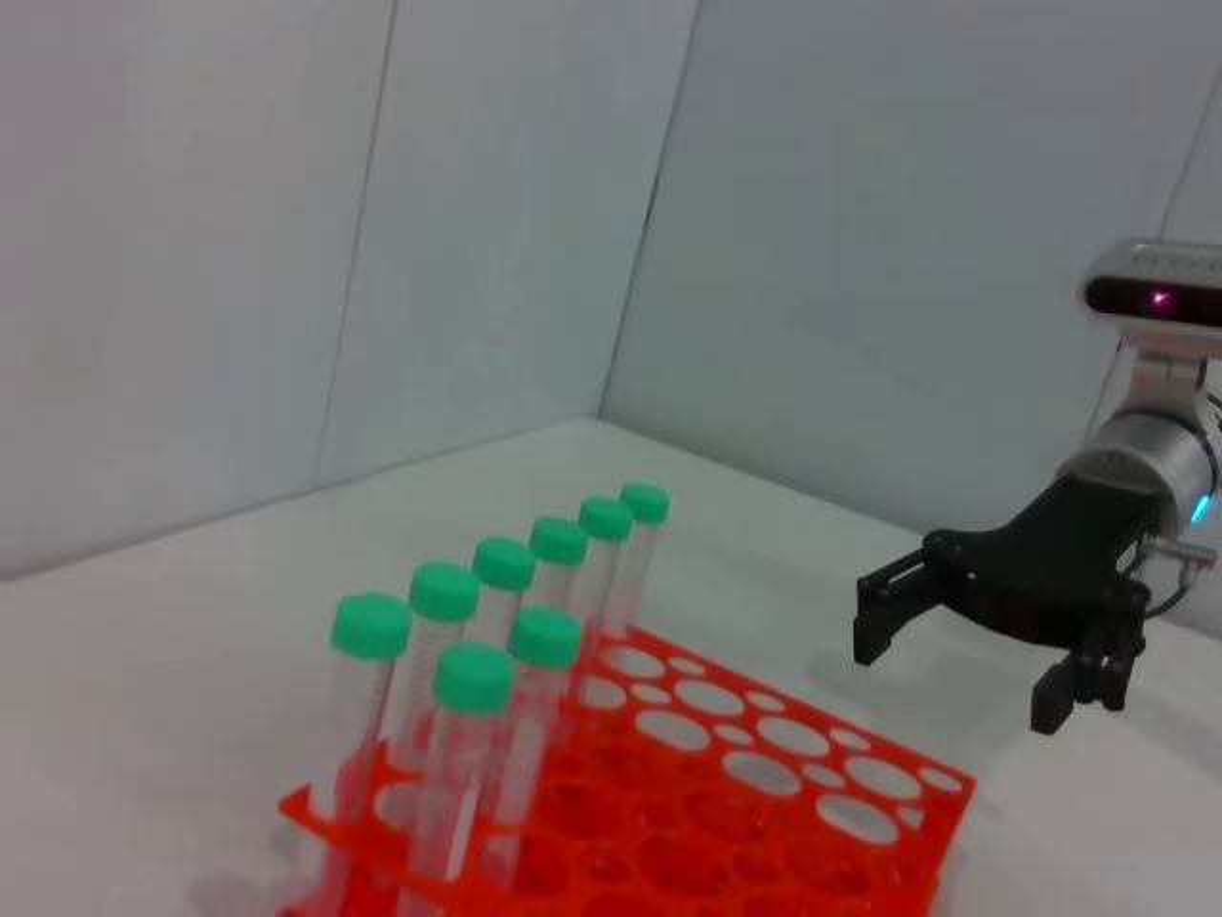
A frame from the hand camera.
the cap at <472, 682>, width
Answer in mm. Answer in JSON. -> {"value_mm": 19}
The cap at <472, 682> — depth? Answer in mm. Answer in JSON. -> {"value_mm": 300}
